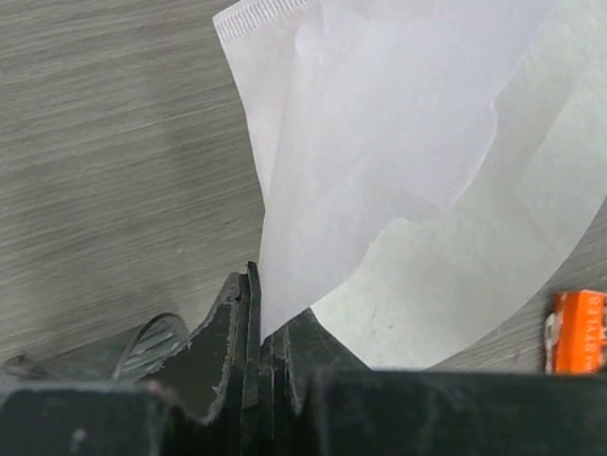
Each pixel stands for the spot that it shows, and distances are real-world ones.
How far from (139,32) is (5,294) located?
0.583 ft

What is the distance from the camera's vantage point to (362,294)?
146 mm

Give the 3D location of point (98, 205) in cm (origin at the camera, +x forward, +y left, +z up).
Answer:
(33.3, 12.4, 1.3)

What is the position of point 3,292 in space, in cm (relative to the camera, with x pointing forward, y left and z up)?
(31.5, 17.3, -3.7)

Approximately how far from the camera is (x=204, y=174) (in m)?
0.352

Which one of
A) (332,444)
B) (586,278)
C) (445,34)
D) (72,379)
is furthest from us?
(586,278)

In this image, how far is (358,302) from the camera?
14.7cm

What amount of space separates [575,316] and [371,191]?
1.119 feet

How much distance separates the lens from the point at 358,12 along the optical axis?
117 mm

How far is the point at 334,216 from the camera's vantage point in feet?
0.366

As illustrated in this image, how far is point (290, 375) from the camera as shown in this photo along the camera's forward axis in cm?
8.1

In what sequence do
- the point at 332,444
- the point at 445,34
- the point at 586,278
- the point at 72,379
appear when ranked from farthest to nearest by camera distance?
the point at 586,278, the point at 72,379, the point at 445,34, the point at 332,444

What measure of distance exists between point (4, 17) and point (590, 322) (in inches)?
16.80

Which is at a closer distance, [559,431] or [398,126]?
[559,431]

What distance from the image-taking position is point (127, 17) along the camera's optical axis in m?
0.344

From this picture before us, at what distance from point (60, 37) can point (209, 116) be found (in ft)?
0.332

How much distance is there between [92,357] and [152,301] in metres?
0.047

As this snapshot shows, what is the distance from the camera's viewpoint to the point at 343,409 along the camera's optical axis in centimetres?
3.4

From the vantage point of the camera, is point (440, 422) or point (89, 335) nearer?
point (440, 422)

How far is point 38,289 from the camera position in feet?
1.050

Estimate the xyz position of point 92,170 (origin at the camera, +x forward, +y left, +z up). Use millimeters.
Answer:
(333, 128, 35)

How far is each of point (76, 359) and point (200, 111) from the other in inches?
6.61

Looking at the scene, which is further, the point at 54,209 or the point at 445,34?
the point at 54,209
